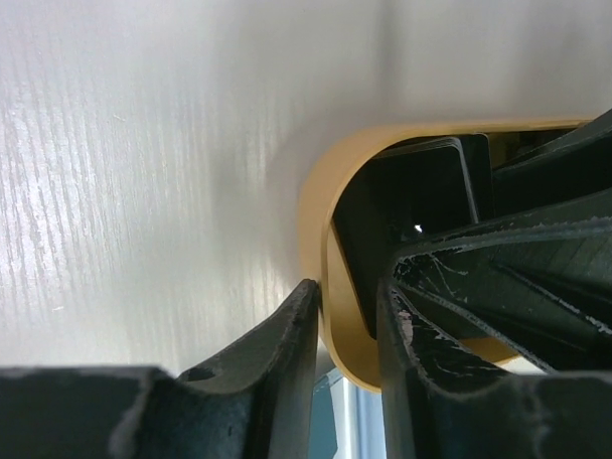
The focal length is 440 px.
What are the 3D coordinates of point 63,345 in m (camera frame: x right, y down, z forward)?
(-0.088, 0.043, 0.167)

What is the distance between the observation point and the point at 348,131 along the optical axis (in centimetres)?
17.6

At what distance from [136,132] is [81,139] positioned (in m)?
0.017

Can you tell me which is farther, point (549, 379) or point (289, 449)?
point (289, 449)

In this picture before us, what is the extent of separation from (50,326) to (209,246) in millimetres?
62

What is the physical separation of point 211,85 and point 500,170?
0.107 m

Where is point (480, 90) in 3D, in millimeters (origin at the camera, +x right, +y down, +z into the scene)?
(79, -63, 188)

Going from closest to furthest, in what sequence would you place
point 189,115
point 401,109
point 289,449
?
1. point 289,449
2. point 189,115
3. point 401,109

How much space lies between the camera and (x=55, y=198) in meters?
0.154

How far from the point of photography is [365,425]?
208 mm

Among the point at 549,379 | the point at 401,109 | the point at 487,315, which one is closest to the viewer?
the point at 549,379

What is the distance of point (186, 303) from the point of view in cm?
17.6

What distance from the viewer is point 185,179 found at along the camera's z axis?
0.164 meters

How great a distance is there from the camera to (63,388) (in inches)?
1.37

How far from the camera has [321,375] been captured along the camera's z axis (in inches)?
7.86

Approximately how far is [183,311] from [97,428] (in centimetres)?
14.9

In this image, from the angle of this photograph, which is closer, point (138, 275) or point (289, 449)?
point (289, 449)

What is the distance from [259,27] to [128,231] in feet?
0.284

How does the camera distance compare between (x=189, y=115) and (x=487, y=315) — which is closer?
(x=487, y=315)

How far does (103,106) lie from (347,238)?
0.097m

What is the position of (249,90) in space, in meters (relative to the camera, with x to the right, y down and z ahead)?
(-0.020, -0.051, 0.162)

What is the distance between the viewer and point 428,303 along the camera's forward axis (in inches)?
5.48

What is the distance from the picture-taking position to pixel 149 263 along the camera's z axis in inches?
6.63
